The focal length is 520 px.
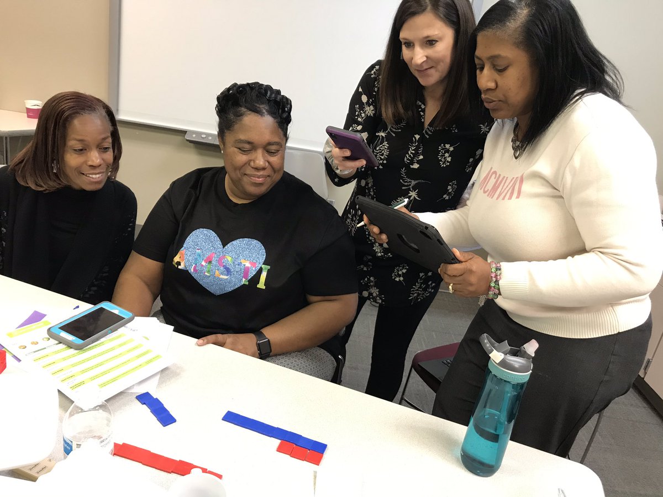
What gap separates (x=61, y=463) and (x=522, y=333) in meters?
0.96

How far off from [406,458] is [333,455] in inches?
5.4

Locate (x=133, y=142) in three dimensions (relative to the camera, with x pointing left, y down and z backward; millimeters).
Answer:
(1280, -689, -3338)

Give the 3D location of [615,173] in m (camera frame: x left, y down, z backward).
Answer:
(-0.52, -0.14, -0.95)

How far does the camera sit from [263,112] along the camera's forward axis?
4.84 feet

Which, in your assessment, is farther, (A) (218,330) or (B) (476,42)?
(A) (218,330)

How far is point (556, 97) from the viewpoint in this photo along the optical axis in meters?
1.06

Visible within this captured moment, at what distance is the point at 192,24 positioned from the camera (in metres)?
3.03

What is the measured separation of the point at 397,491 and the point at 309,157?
1608mm

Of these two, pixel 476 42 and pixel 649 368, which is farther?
pixel 649 368

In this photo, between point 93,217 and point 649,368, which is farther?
point 649,368

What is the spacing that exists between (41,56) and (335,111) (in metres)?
1.93

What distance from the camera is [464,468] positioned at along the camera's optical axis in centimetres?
95

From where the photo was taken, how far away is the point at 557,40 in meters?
1.02

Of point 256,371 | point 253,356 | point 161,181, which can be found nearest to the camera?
point 256,371

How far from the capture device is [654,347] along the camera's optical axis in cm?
260

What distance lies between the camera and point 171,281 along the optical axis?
1540 millimetres

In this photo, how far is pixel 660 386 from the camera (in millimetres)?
2557

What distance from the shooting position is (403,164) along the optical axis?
62.7 inches

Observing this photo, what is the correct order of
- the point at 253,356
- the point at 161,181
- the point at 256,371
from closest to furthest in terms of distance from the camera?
1. the point at 256,371
2. the point at 253,356
3. the point at 161,181

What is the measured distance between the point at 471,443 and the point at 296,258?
737 mm

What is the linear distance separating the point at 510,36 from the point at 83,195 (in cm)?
136

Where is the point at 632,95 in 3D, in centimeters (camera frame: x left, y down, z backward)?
(-174, -88, -298)
